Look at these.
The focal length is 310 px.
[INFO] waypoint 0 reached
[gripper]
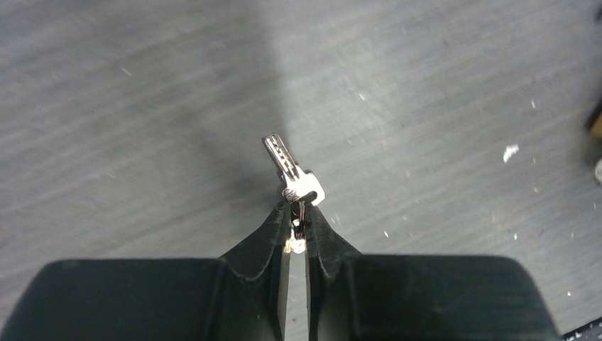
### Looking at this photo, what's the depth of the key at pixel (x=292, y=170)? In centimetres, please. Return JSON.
{"answer_cm": 14.3}

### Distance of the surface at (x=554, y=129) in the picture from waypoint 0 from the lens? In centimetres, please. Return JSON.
{"answer_cm": 17.1}

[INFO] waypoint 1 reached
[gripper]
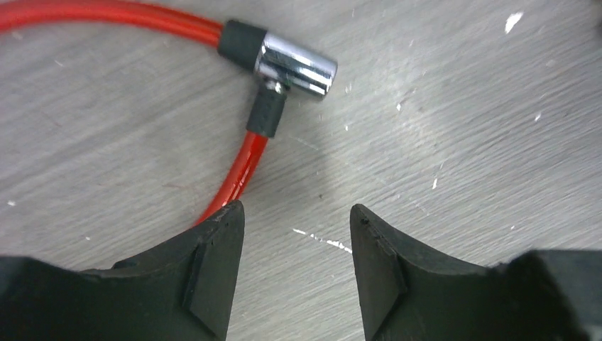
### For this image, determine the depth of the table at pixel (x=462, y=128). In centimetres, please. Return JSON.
{"answer_cm": 19.4}

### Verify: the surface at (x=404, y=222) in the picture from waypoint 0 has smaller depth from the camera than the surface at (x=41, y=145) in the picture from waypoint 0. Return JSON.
{"answer": false}

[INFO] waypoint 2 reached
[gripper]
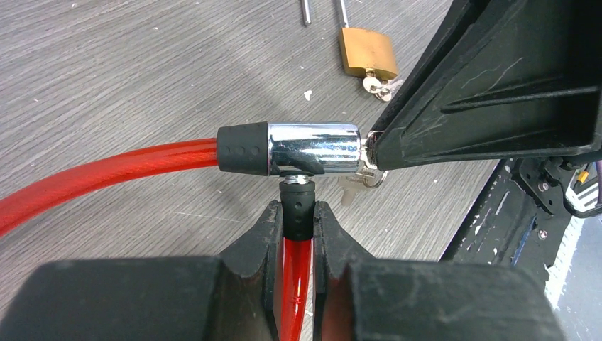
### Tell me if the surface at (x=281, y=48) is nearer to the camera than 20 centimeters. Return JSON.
{"answer": false}

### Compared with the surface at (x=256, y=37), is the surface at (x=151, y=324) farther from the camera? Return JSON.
{"answer": false}

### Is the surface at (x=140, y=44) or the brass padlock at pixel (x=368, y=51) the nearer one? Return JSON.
{"answer": "surface at (x=140, y=44)"}

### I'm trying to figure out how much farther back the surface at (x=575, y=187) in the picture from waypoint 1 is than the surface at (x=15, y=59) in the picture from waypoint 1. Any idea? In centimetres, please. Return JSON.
{"answer_cm": 5.3}

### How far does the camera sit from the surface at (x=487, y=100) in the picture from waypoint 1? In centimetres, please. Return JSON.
{"answer_cm": 19.1}

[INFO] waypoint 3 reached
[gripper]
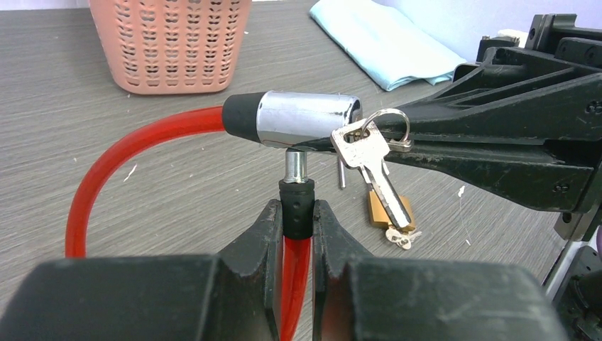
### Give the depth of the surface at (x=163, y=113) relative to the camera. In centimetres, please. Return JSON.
{"answer_cm": 38.8}

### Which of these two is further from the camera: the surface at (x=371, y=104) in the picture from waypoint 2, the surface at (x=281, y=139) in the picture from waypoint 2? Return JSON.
{"answer": "surface at (x=371, y=104) in the picture from waypoint 2"}

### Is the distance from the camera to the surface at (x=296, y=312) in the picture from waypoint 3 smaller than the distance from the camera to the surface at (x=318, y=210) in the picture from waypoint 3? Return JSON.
{"answer": false}

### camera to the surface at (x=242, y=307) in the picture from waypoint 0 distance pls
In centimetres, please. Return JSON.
{"answer_cm": 5.2}

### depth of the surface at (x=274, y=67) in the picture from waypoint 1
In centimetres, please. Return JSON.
{"answer_cm": 15.4}

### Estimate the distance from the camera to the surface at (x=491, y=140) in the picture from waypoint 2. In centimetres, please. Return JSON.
{"answer_cm": 12.8}

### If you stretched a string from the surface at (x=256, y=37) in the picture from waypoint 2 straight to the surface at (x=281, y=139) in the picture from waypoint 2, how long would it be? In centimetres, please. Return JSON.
{"answer_cm": 18.1}

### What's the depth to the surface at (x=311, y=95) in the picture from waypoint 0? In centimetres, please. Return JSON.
{"answer_cm": 13.3}

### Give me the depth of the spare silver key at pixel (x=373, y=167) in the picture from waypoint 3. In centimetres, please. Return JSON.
{"answer_cm": 10.8}

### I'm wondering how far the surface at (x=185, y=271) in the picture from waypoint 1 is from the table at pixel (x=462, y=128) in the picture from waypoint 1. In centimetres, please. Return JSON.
{"answer_cm": 18.5}

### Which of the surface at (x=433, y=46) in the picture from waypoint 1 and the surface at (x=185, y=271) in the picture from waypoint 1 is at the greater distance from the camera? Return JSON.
{"answer": "surface at (x=433, y=46) in the picture from waypoint 1"}

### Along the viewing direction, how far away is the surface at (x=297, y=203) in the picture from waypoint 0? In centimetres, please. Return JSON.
{"answer_cm": 14.7}

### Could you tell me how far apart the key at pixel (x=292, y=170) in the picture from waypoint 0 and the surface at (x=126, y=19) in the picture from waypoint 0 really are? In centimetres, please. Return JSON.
{"answer_cm": 8.6}

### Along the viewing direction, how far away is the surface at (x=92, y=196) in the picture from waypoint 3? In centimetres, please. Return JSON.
{"answer_cm": 19.7}

